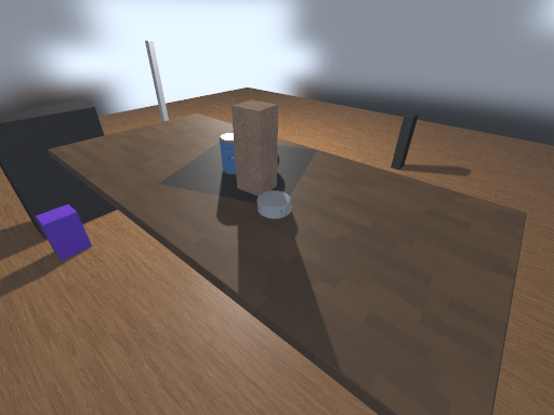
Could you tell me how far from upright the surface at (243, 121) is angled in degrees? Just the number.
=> 0
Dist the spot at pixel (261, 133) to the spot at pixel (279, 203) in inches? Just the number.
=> 7
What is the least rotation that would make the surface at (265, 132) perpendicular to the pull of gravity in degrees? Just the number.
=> 90
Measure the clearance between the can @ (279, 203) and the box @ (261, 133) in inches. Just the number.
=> 1
